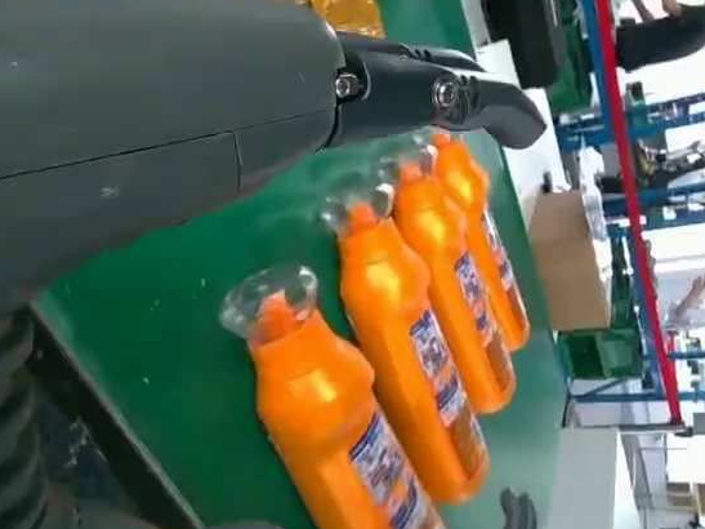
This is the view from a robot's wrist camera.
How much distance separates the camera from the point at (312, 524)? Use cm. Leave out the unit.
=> 39.0
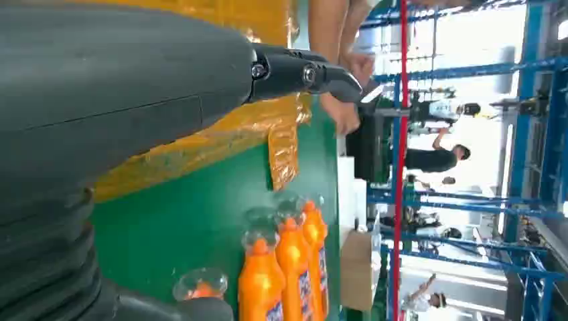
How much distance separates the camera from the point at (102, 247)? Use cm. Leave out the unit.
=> 26.6
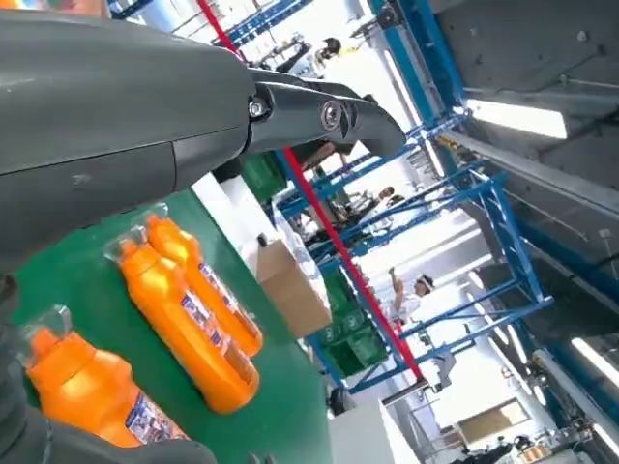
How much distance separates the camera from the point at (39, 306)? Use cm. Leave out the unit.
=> 40.3
